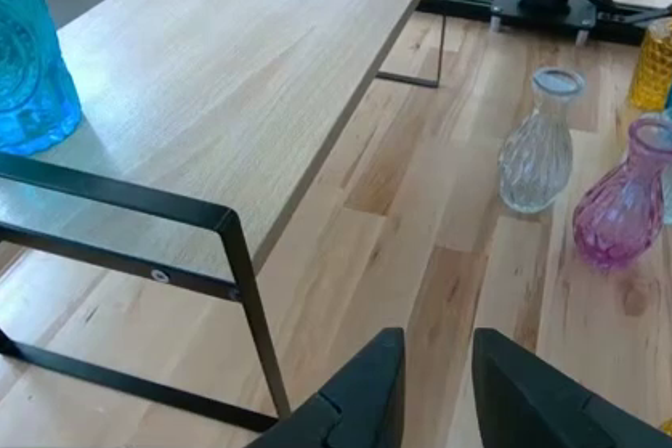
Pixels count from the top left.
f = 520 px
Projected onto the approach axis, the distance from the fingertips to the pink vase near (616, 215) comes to 0.26 metres.
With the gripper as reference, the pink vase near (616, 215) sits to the right.
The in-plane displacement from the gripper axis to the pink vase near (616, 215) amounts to 0.14 metres right and 0.04 metres down.
